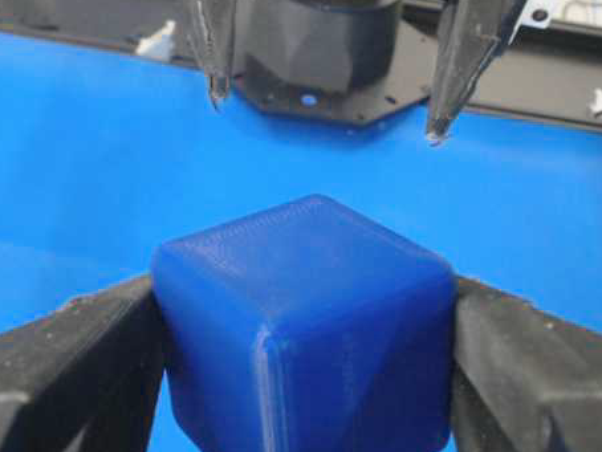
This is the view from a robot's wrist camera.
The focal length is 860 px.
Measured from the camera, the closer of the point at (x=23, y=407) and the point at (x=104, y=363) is the point at (x=23, y=407).
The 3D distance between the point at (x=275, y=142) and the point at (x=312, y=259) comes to 544 millimetres.
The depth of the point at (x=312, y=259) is 138 millimetres.
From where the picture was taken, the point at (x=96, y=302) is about 129 millimetres away.
